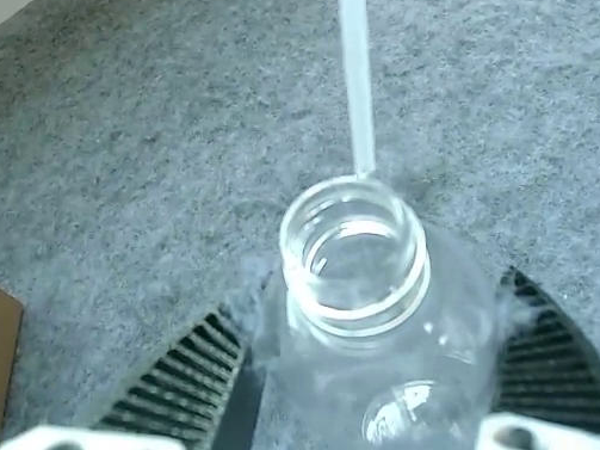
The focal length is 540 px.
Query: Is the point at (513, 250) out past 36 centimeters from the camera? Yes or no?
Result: no
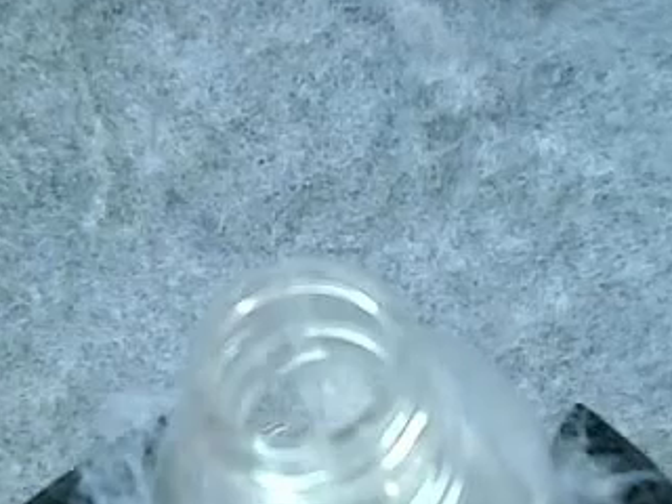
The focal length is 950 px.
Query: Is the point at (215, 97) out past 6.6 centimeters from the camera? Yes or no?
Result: yes
